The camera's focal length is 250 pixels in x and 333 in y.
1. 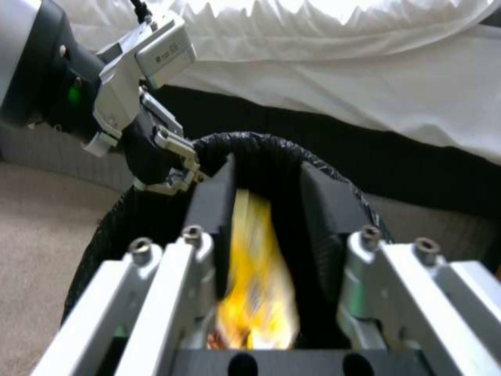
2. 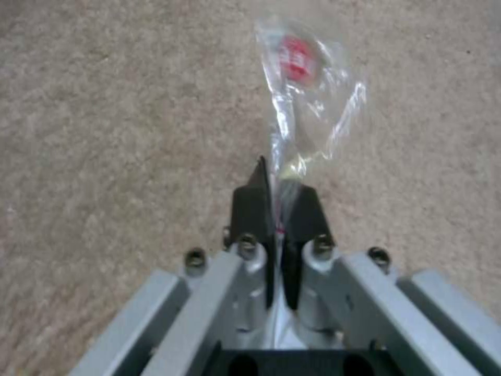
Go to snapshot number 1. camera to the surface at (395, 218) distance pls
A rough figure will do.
Somewhere near 63cm.

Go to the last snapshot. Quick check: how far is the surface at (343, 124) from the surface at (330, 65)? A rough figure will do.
Somewhere around 3cm.

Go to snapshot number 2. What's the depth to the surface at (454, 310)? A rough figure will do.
Approximately 6cm.

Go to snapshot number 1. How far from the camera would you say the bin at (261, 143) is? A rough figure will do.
It's 20cm away.

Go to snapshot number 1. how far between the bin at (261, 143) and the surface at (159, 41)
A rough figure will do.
Roughly 10cm.

